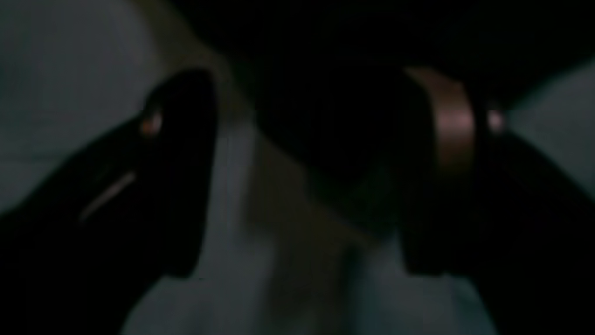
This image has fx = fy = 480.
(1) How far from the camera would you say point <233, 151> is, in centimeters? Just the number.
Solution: 18.5
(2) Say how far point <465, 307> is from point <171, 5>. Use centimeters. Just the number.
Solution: 15.7
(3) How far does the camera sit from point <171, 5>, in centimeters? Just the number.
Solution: 18.9
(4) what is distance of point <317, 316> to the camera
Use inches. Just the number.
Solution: 7.0
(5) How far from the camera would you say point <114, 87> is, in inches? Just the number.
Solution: 8.0
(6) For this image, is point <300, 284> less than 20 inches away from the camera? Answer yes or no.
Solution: Yes.
